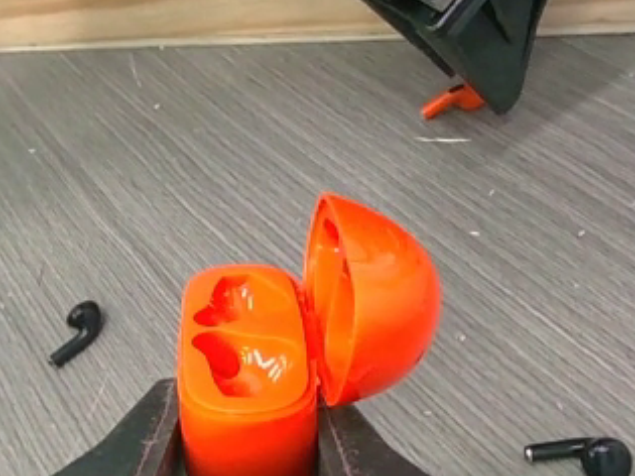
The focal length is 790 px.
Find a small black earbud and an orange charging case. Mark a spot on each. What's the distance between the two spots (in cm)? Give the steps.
Small black earbud: at (603, 456), depth ≈ 25.3 cm
Orange charging case: at (273, 345), depth ≈ 12.0 cm
Difference in the image plane ≈ 11.6 cm
Depth difference = 25.3 - 12.0 = 13.3 cm
Straight-line distance = √(difference in the image plane² + depth difference²) = √(11.6² + 13.3²) = 17.6 cm
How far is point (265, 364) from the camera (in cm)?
11.8
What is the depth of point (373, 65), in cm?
41.6
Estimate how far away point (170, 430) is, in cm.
11.9
